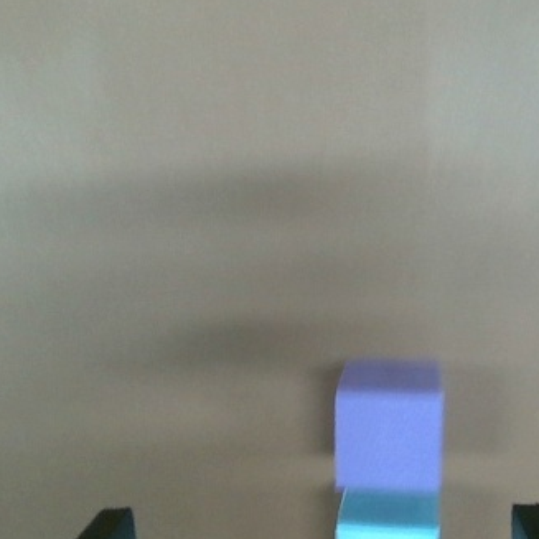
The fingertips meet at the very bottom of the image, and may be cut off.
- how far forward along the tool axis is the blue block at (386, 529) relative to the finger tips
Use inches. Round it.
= 8
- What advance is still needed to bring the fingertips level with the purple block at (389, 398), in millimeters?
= 201
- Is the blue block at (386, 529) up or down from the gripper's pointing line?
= down
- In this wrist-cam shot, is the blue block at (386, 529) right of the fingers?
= Yes
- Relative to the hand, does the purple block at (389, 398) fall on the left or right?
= right
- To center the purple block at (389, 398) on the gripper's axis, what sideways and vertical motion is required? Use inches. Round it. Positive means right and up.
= [1, -1]
